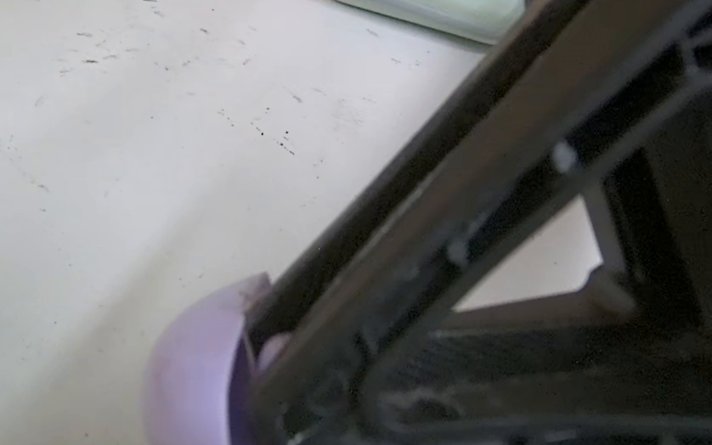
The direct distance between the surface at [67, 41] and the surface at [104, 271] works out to 22.0 cm.
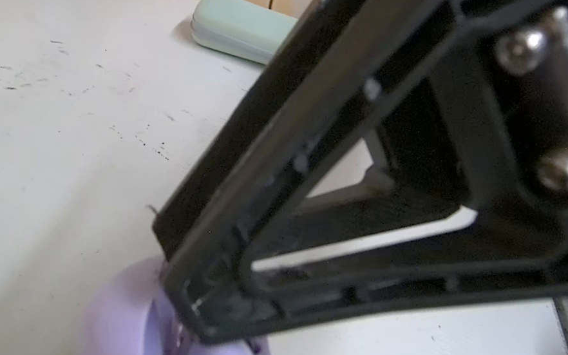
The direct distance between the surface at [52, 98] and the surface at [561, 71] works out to 40.9 cm.
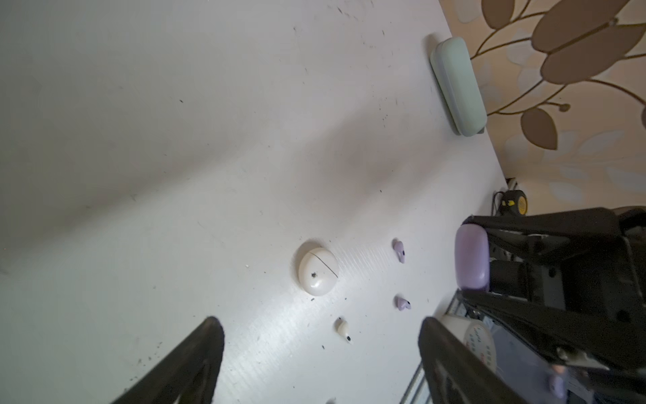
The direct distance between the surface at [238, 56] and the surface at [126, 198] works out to 17.4 cm.
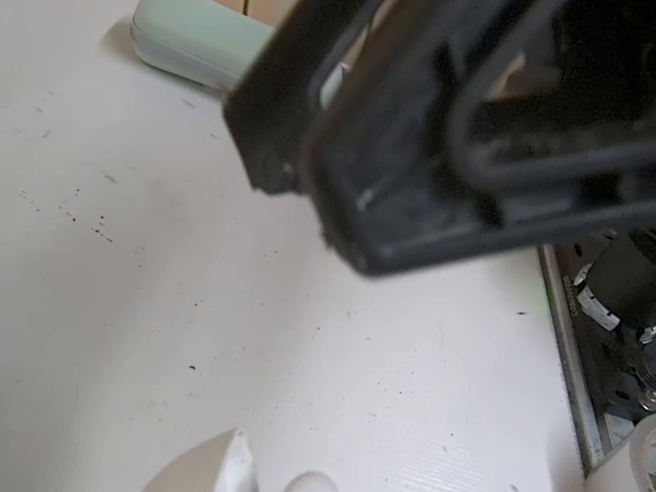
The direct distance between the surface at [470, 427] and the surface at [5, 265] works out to 28.2 cm.
